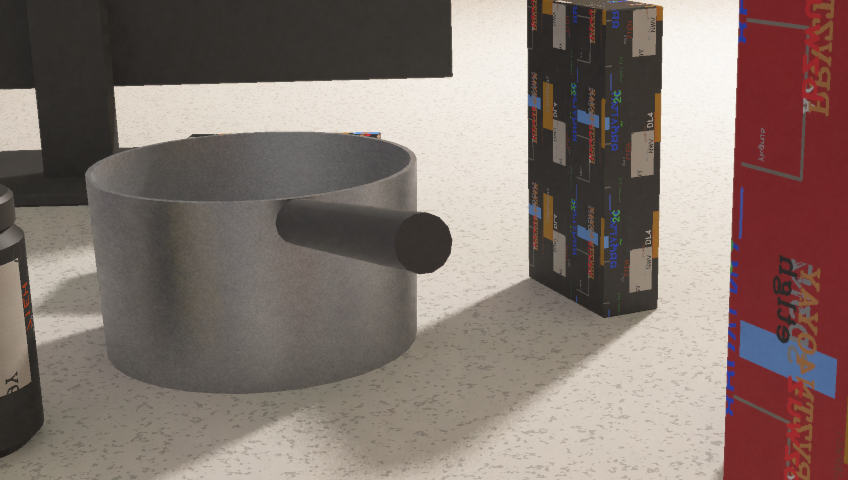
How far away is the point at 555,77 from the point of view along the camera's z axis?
771 mm

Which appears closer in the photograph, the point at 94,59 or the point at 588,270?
the point at 588,270

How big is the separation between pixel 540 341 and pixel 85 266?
0.320 metres

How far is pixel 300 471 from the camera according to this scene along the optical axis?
1.903 feet

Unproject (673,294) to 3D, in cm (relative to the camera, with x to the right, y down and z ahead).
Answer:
(14.3, 3.1, 79.6)

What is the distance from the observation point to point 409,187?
0.699 metres

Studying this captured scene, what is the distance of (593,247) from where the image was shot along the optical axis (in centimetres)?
75.7

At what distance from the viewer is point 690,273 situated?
0.834 m

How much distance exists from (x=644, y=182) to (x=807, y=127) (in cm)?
41.0

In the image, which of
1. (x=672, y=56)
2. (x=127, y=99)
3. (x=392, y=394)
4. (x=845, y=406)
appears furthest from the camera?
(x=672, y=56)

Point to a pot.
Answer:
(250, 263)

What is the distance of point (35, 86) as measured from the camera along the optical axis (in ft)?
3.509

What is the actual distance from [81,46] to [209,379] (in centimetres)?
47.7

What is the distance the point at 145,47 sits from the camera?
1.088 metres

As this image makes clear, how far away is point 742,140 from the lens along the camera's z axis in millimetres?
360

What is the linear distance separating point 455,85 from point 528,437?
37.75 inches

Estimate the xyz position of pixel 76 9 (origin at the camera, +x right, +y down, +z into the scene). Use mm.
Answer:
(-264, -175, 1054)

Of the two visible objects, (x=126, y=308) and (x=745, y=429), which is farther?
(x=126, y=308)
